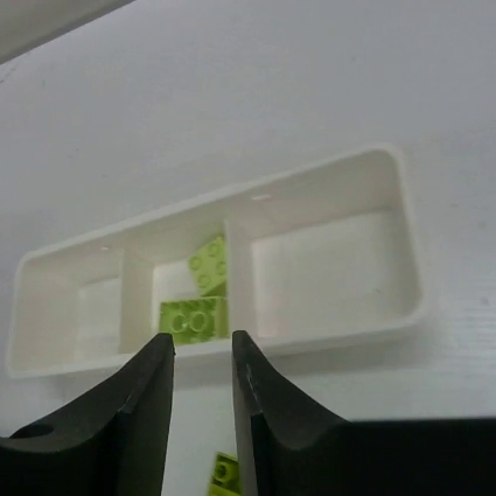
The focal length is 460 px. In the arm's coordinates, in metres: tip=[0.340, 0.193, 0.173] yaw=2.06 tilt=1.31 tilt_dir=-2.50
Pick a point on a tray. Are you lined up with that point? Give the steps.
Tray: at (391, 174)
Going straight down, the gripper lands at: (340, 399)
Error right in the picture ≈ 0.056 m
Error up in the picture ≈ 0.105 m
Picture right, in the arm's axes = (cos(yaw), sin(yaw)) = (cos(2.06), sin(2.06)) = (-0.470, 0.883)
Picture up, in the arm's axes = (-sin(yaw), cos(yaw)) = (-0.883, -0.470)
Move = error right * picture right + error up * picture up = 0.056 * (-0.470, 0.883) + 0.105 * (-0.883, -0.470) = (-0.119, 0.000) m
Target = tip + move = (0.340, 0.193) + (-0.119, 0.000) = (0.221, 0.193) m
Distance to move = sqrt((-0.119)^2 + 0.000^2) = 0.119 m
Lined up (within 0.02 m)? 0.119 >= 0.02, so no
